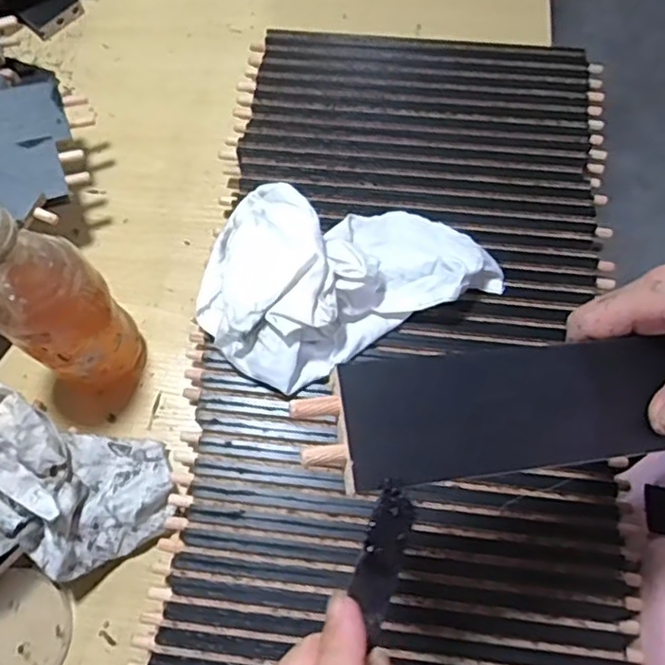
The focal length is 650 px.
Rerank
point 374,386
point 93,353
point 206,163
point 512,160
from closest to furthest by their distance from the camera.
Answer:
point 374,386 < point 93,353 < point 512,160 < point 206,163

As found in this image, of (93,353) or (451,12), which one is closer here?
(93,353)

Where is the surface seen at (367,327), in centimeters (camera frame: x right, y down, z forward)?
(2.5, -0.4, 47.8)

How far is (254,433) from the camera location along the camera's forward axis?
0.458 metres

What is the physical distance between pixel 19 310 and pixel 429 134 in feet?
1.154

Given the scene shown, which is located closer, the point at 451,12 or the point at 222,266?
the point at 222,266

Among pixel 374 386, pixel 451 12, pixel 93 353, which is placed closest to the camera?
pixel 374 386

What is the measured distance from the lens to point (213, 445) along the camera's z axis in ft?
1.499

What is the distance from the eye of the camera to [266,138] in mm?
550

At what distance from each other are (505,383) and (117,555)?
1.042 ft

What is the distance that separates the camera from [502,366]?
0.961 ft

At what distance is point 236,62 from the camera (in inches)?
25.39

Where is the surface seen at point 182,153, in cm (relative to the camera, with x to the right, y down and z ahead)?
(-14.2, -16.9, 61.1)

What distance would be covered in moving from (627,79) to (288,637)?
72.34 inches

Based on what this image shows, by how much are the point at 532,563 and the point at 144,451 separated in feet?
0.935

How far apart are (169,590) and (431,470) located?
0.802 feet

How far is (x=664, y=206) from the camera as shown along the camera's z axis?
1643 millimetres

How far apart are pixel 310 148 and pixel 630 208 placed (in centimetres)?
132.7

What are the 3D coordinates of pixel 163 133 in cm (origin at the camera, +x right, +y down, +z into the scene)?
(-16.3, -19.2, 62.1)

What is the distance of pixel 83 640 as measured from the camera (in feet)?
1.498

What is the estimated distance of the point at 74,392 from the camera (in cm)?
52.1

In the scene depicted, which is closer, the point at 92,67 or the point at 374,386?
the point at 374,386

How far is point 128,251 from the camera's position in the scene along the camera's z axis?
0.573 meters
